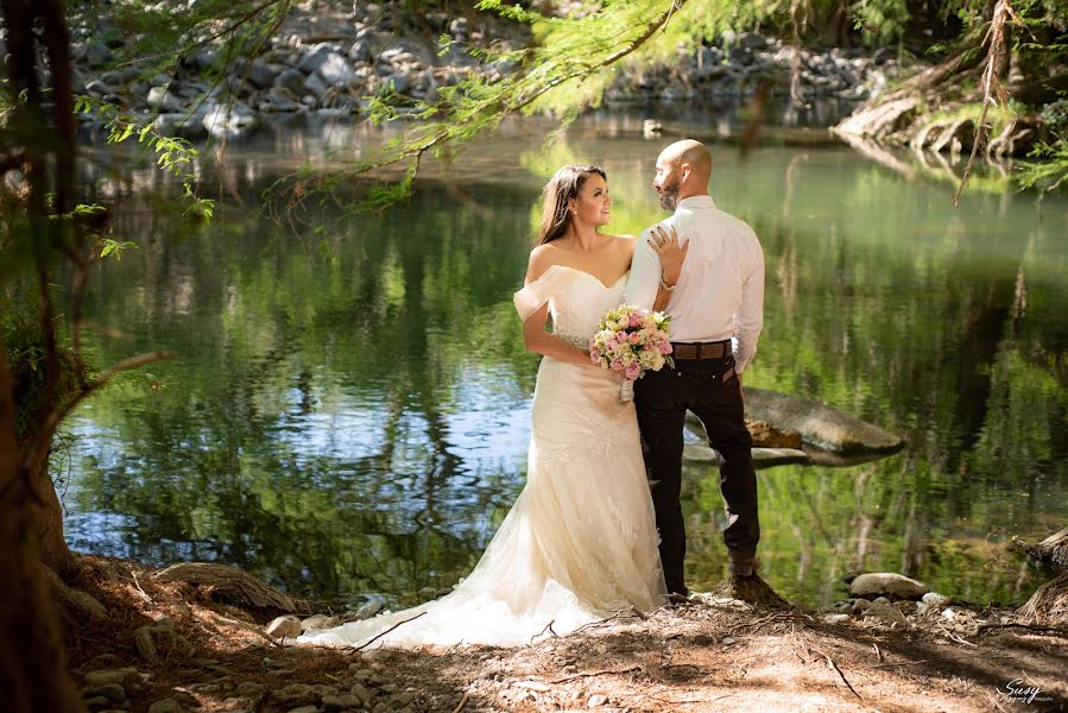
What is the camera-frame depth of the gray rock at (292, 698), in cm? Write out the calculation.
Edge pixels: (270, 701), (320, 694)
Real size across the line of sight: about 14.4 cm
Size in the image = sqrt((320 - 270)^2 + (701 - 694)^2) = 50 px
Focal length: about 1150 px
Depth = focal length * real size / size in the image = 1150 * 14.4 / 50 = 331.2 cm
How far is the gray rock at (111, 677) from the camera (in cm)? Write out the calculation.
Edge pixels: (83, 679), (138, 673)
Real size across the line of sight: about 16.0 cm
Size in the image = sqrt((138 - 83)^2 + (679 - 673)^2) = 55 px
Depth = focal length * real size / size in the image = 1150 * 16.0 / 55 = 334.5 cm
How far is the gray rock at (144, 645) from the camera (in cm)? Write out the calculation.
Edge pixels: (141, 626), (152, 663)
Real size across the line of sight: about 12.4 cm
Size in the image = sqrt((152 - 141)^2 + (663 - 626)^2) = 39 px
Depth = focal length * real size / size in the image = 1150 * 12.4 / 39 = 365.6 cm
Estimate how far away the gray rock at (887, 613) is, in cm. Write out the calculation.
Edge pixels: (866, 609), (905, 621)
Real size across the line of sight: about 20.1 cm
Size in the image = sqrt((905 - 866)^2 + (621 - 609)^2) = 41 px
Depth = focal length * real size / size in the image = 1150 * 20.1 / 41 = 563.8 cm
